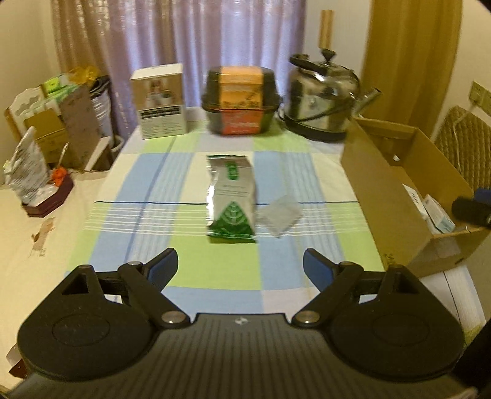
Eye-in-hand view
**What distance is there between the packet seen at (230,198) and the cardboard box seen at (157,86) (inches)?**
I get 13.9 in.

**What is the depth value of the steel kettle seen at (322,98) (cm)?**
The steel kettle seen at (322,98) sits about 53.3 cm away.

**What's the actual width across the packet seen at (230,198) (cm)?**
Best guess: 8.3 cm.

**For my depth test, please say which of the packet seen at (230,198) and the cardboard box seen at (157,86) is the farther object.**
The cardboard box, by depth.

